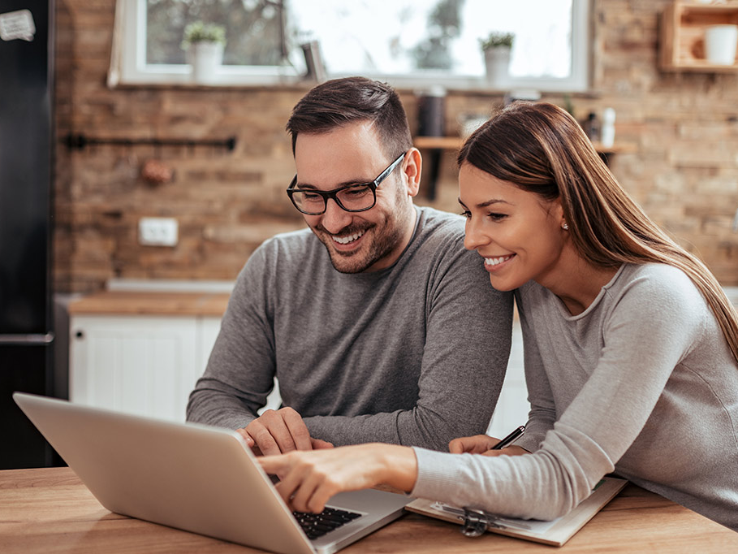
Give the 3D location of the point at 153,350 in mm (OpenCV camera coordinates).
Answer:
(-729, 248, 2608)

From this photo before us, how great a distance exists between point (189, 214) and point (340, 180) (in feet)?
6.21

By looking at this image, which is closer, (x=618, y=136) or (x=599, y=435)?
(x=599, y=435)

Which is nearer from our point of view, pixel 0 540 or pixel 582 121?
pixel 0 540

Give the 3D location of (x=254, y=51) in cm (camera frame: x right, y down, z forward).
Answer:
(-47, -92, 318)

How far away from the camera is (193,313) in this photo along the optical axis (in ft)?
8.47

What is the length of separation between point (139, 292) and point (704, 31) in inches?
98.0

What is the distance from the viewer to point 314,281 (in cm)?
154

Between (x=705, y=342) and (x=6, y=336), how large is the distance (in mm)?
2113

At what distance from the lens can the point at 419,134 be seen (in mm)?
3107

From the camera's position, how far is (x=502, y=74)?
312 cm

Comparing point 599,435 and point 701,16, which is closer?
point 599,435

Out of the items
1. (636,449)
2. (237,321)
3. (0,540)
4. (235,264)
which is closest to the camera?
(0,540)

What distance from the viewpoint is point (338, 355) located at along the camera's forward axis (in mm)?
1474

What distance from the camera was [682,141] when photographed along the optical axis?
3.22 m

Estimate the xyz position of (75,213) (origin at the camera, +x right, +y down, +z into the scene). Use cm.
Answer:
(-117, -25, 308)

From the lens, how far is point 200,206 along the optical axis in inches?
123

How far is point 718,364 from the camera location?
113cm

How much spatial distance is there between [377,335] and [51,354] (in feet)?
5.02

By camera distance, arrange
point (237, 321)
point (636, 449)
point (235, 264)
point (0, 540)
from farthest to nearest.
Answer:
point (235, 264), point (237, 321), point (636, 449), point (0, 540)

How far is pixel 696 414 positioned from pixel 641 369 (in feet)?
0.68

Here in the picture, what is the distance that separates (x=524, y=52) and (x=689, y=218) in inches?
38.2

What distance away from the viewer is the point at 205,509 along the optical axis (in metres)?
0.85
